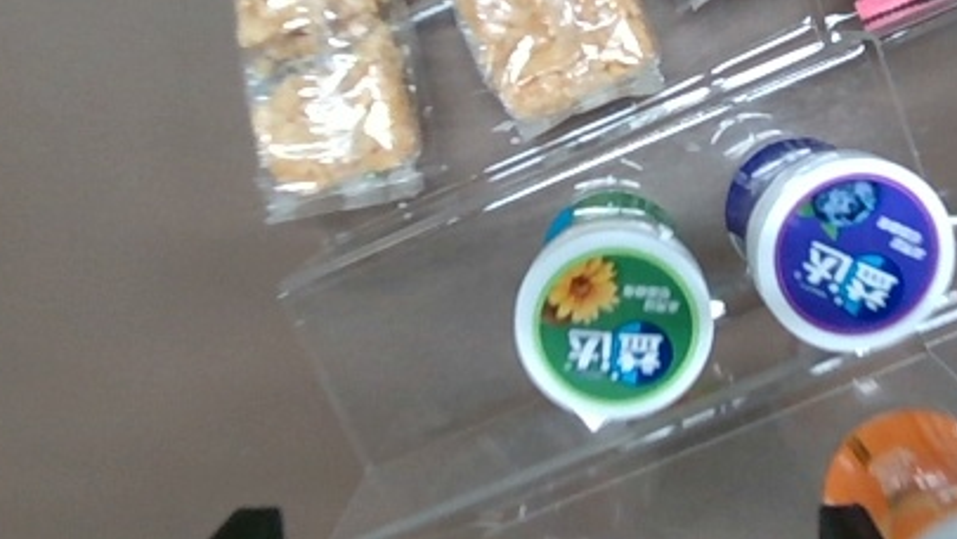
* **tool tip to the green label at (620, 325) along axis:** 3.8 inches
* **tool-frame planar TCP move to the green label at (620, 325):** 0.4 inches right / 0.3 inches up
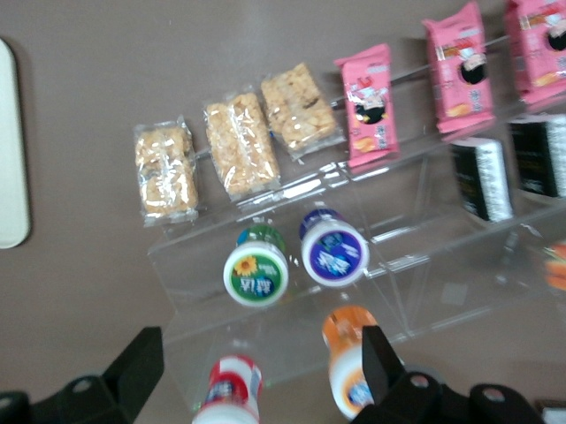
* **tool tip to the green label at (256, 276) along axis:** 5.2 inches
